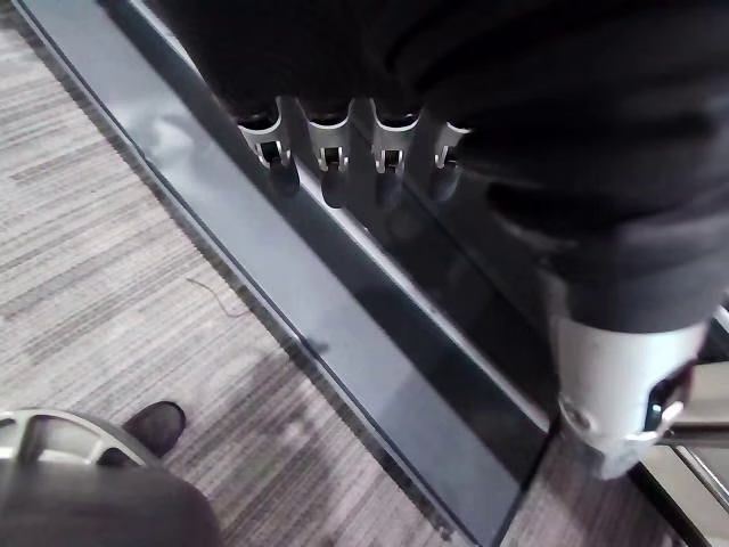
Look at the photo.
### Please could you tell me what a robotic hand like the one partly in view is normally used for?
Grasping and handling objects

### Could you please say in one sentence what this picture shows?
It shows a downward view from a robot's wrist, with parts of a robotic hand above a shiny dark surface and a grey streaked floor below.

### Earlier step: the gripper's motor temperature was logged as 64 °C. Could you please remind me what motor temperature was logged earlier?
64 °C

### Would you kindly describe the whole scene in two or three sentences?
A glossy dark panel with a lighter grey border runs diagonally through the view, above a grey streaked floor. Black and silver mechanical parts, including a row of similar metal joints, reach in from the top and right. At the lower left there is a pale rounded part with openings, and a dark rounded shape that may be the tip of a shoe.

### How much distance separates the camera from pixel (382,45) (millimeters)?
Approximately 63 millimetres

